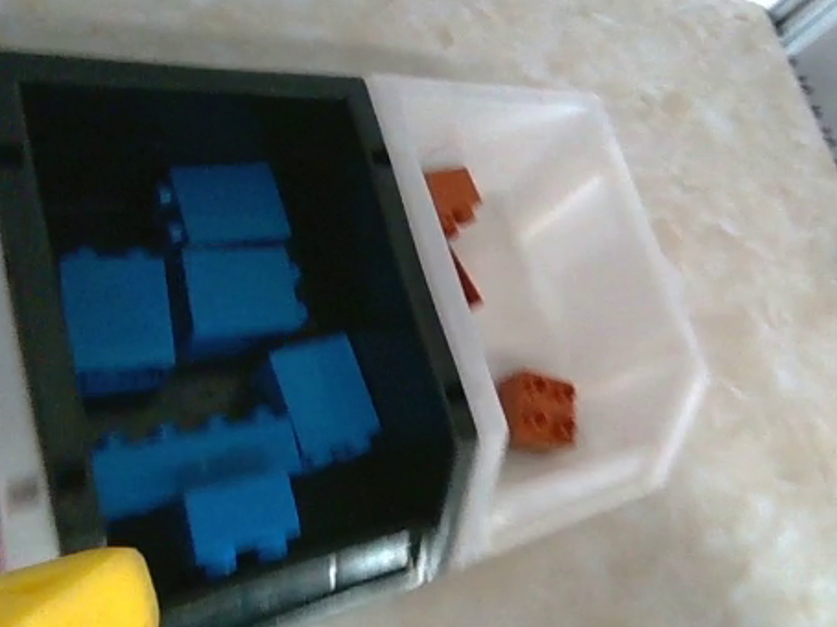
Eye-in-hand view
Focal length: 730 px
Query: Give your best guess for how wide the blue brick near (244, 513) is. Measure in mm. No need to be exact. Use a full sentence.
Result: The span of the blue brick near (244, 513) from edge to edge is 31 millimeters.
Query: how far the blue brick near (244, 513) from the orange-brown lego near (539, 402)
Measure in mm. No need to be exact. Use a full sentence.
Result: The orange-brown lego near (539, 402) lies at a distance from the blue brick near (244, 513) of about 145 millimeters.
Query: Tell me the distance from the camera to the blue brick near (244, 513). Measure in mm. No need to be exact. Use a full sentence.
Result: In this image, the depth of the blue brick near (244, 513) is roughly 219 millimeters.
